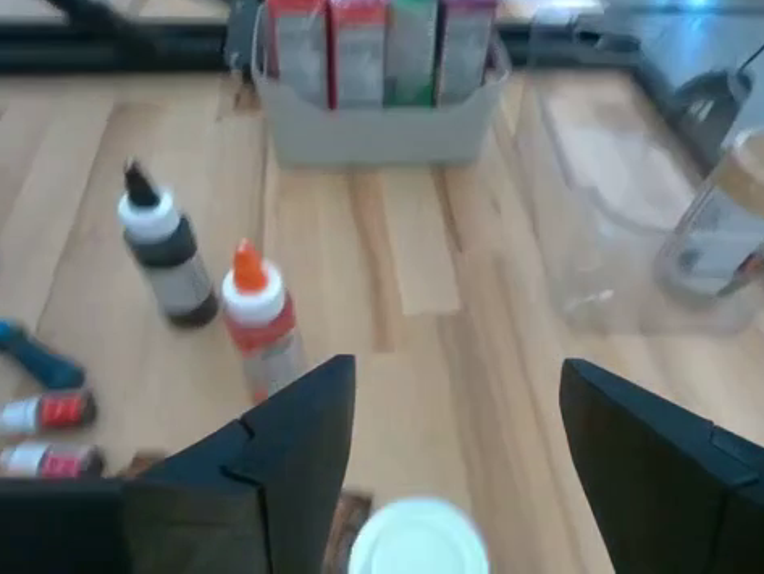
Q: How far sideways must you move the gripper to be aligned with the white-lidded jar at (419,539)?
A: Left by 11mm.
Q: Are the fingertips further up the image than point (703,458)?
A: Yes.
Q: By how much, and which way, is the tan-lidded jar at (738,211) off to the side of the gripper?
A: Right by 178mm.
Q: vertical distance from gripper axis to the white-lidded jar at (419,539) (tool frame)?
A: Down by 81mm.
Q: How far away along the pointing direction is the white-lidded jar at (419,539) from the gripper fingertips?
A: 34mm.
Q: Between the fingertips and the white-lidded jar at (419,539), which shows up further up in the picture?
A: The fingertips.
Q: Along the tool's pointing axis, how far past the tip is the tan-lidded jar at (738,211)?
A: 208mm.
